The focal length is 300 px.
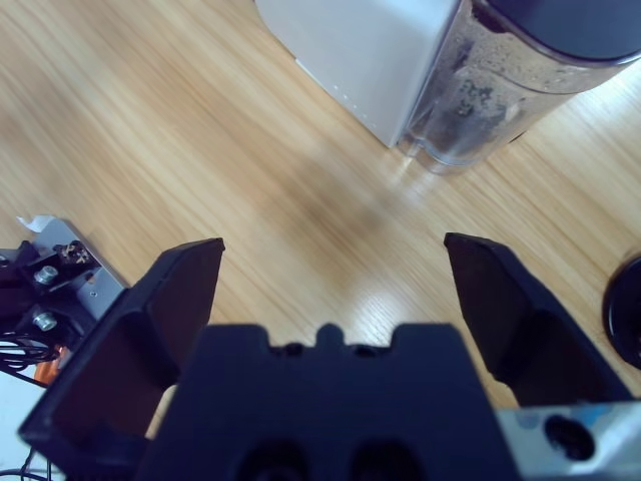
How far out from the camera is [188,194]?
0.286m

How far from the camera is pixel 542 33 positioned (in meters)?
0.108

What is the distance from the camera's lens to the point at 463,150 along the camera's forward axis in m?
0.220

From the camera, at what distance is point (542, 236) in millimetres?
269

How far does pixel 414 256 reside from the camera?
0.902 ft

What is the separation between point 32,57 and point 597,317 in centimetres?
62.2

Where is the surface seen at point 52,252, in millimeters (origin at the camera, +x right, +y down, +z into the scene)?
(-245, -2, 260)

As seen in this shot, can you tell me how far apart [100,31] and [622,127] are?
0.518 m

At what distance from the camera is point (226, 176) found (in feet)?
0.934

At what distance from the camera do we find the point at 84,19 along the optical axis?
0.295 m

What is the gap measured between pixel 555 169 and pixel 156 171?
0.374 meters

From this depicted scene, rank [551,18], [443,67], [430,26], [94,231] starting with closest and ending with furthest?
1. [551,18]
2. [430,26]
3. [443,67]
4. [94,231]

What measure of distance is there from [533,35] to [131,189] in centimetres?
32.5

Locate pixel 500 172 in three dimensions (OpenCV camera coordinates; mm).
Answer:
(157, -75, 272)

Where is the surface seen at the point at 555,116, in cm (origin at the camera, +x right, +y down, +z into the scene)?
(20.8, -12.7, 26.9)

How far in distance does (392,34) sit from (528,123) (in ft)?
0.306

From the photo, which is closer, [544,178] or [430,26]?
[430,26]

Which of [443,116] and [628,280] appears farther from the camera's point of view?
[628,280]

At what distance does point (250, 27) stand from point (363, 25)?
177mm

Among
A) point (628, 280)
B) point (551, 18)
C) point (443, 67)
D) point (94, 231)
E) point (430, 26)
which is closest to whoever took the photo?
point (551, 18)

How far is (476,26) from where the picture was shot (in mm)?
121

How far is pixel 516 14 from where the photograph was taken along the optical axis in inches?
4.29

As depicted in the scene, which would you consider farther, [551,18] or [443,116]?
[443,116]
